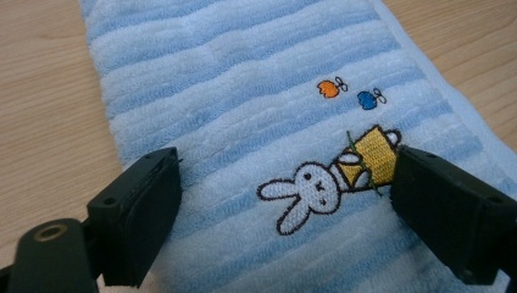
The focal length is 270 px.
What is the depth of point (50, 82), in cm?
12.4
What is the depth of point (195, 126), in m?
0.10
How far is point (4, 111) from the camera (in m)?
0.12
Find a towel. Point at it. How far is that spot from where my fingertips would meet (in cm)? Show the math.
Where the fingertips would meet: pixel (281, 164), depth ≈ 11.4 cm
Towel: pixel (285, 88), depth ≈ 10.8 cm
Ahead = object depth − fingertip depth = 10.8 − 11.4 = -0.6 cm
Right of the fingertips ≈ 0.2 cm
Down from the fingertips ≈ -3.1 cm
Straight-line distance = √(ahead² + right² + down²) = √((-0.6)² + 0.2² + (-3.1)²) = 3.2 cm
